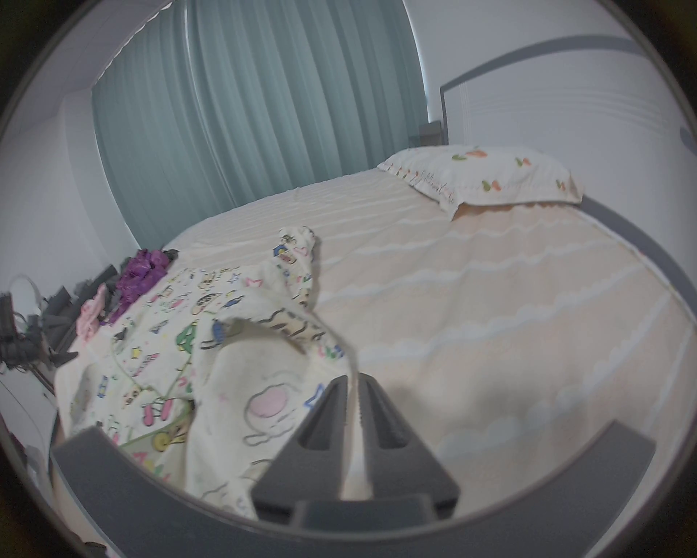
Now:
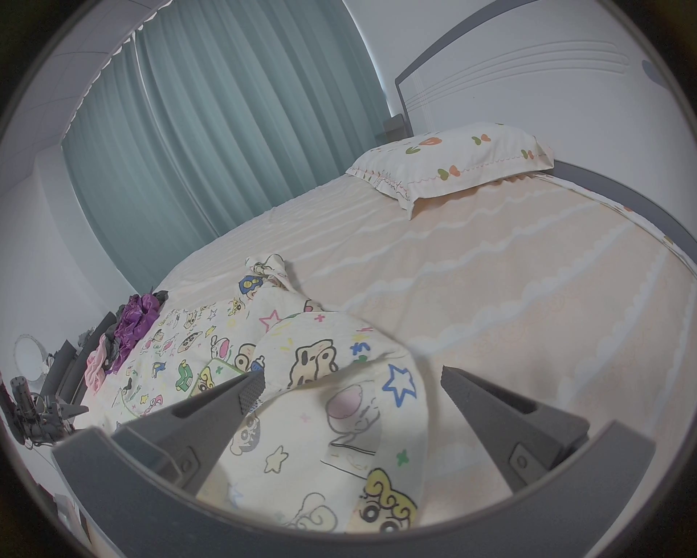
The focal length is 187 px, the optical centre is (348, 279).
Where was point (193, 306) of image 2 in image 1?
[210, 267]
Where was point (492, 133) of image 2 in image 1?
[533, 159]
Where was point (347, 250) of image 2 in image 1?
[388, 237]
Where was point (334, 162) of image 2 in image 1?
[365, 154]
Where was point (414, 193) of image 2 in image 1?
[460, 197]
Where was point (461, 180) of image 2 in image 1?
[501, 195]
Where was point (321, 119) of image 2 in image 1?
[359, 110]
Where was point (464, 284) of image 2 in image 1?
[505, 286]
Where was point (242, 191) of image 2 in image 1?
[267, 166]
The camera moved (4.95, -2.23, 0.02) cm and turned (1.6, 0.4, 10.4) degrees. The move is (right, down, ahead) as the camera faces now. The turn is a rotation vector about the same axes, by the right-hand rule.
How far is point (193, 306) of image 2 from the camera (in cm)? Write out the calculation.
Same point in image 1: (210, 267)
Lens distortion: too large to triangulate
Depth by eye ~ 35.4 cm
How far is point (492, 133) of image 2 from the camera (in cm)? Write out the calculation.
Same point in image 1: (533, 159)
Lens distortion: too large to triangulate
Depth by eye ~ 26.8 cm
